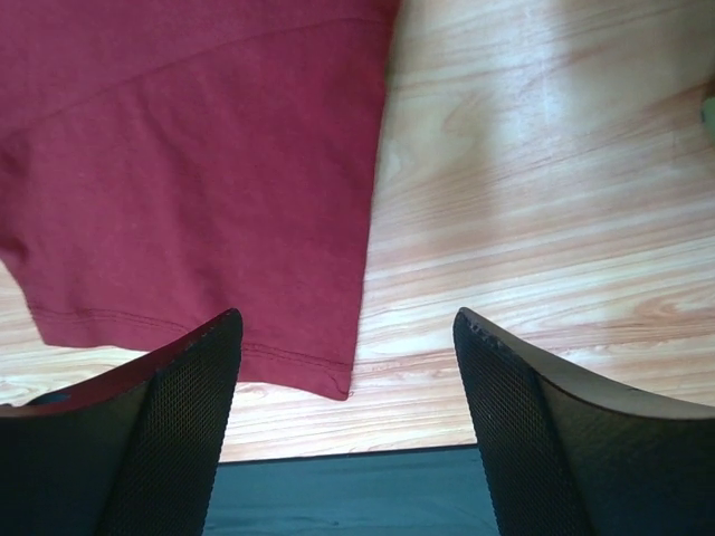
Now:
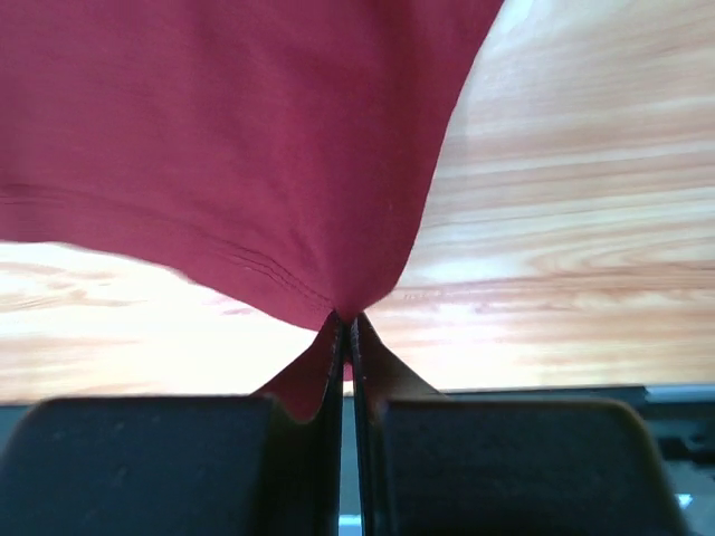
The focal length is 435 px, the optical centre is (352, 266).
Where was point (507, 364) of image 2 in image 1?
hidden
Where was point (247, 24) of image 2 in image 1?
[219, 199]
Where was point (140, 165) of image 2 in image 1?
[166, 292]
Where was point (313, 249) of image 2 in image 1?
[291, 340]
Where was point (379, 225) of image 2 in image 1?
[334, 318]
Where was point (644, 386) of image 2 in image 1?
hidden
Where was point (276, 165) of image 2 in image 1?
[254, 284]
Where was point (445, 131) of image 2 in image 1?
[365, 248]
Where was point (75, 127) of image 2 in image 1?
[124, 272]
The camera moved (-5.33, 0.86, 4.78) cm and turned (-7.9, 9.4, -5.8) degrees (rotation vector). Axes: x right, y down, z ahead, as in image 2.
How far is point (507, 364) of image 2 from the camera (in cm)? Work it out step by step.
In image 1: hidden, so can't triangulate
Depth ≈ 20.2 cm
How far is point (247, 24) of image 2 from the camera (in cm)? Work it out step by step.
In image 1: (219, 199)
Lens distortion: small
Corrected for the turn = (219, 199) rotated by (7.9, -9.4, 5.8) degrees = (141, 110)
Parallax in x = 141 - 247 = -106 px
Pixels from centre = 141 - 352 = -211 px
Depth = (focal length * move right - pixels from centre * move ahead) / parallax = (435 * (-5.33) - (-211) * 4.78) / (-106) = (-2318.55 - (-1008.58)) / (-106) = -1309.97 / (-106) = 12.4 cm
